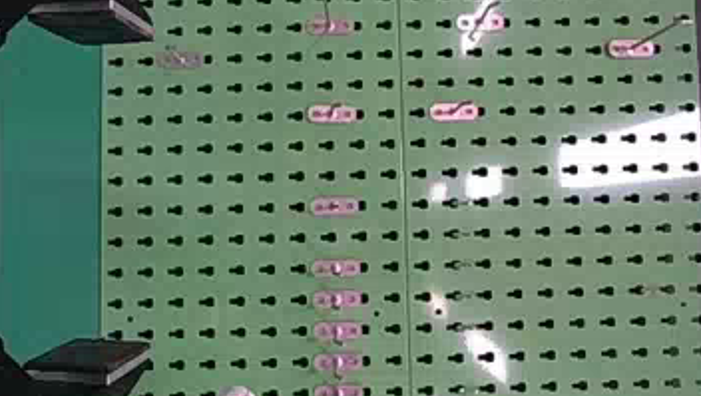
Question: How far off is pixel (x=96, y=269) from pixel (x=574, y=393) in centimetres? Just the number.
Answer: 79.3

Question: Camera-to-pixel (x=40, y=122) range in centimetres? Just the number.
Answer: 56.9

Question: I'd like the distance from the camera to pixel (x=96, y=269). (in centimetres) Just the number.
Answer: 68.9

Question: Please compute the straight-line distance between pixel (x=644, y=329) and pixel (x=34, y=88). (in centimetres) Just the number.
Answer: 96.8

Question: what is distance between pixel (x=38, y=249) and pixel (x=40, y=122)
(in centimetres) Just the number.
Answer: 16.9

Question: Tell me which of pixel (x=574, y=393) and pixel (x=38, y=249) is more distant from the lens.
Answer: pixel (x=574, y=393)

